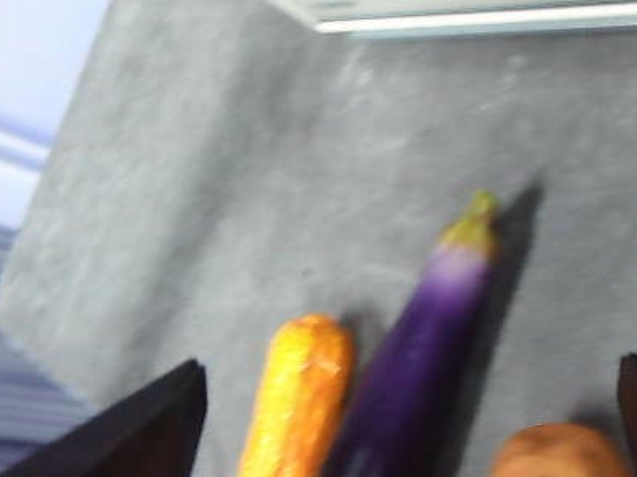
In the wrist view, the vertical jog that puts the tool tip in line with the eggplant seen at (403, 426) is 14 centimetres down.
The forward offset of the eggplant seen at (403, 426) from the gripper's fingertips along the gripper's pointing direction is 17 centimetres.
